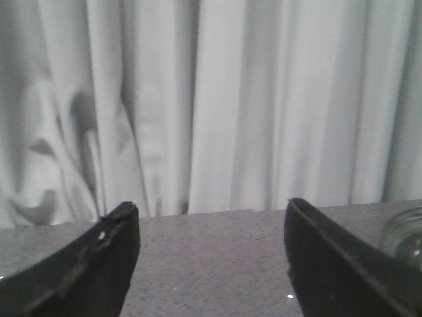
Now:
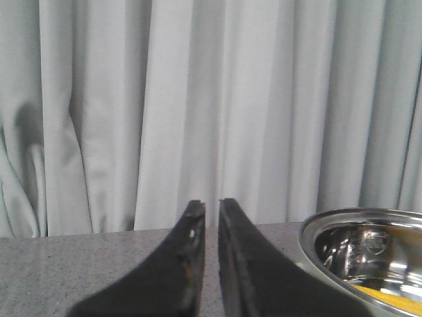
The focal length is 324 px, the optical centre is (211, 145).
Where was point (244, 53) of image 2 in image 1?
[306, 23]
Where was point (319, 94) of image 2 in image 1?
[393, 66]
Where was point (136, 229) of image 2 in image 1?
[190, 213]
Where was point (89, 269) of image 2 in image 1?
[148, 258]
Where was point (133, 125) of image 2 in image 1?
[185, 109]
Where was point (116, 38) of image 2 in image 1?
[164, 17]
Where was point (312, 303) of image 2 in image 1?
on the gripper
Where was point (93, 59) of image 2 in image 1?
[141, 41]
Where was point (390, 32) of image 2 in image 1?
out of view
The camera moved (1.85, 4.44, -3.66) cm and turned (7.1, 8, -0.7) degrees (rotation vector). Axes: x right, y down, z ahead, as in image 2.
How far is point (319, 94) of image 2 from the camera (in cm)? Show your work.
In image 1: (393, 66)
Lens distortion: small
Without the rotation = (393, 66) rotated by (-7.1, -8, 0.7) degrees = (335, 113)
Shift in y = 113 - 94 = 19 px
Pixels from centre = 113 - 145 = -32 px
Depth = (focal length * move down - pixels from centre * move ahead) / shift = (324 * 4.44 - (-32) * (-3.66)) / 19 = (1438.56 - 117.12) / 19 = 1321.44 / 19 = 69.5 cm
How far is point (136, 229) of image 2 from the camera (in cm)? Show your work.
In image 1: (190, 213)
Lens distortion: small
Without the rotation = (190, 213) rotated by (-7.1, -8, 0.7) degrees = (141, 258)
Shift in y = 258 - 229 = 29 px
Pixels from centre = 258 - 145 = 113 px
Depth = (focal length * move down - pixels from centre * move ahead) / shift = (324 * 4.44 - 113 * (-3.66)) / 29 = (1438.56 - (-413.58)) / 29 = 1852.14 / 29 = 63.9 cm
